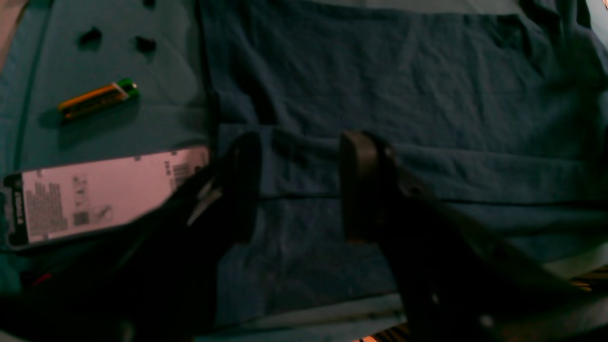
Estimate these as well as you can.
> Which of the white labelled pack at (94, 195) and the point at (127, 104) is the camera farther from?
point at (127, 104)
> From the camera, how far is the green-and-gold battery at (97, 98)? Report lengths in mm. No need to be exact.
183
> Assess if the point at (284, 208) is at a larger distance from the camera than the point at (145, 196). (yes/no)
yes
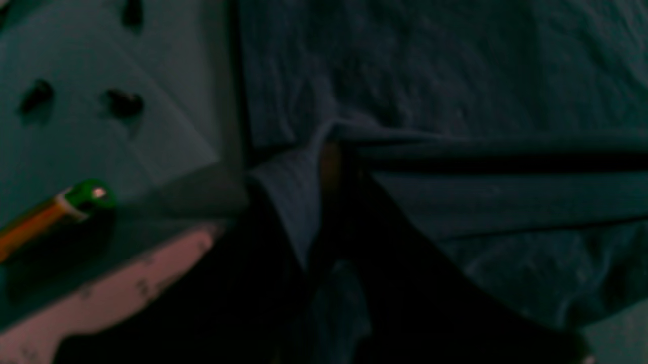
> From the camera, how far is the orange-green pen at (55, 212)? Report lengths in mm. No need to be exact.
103
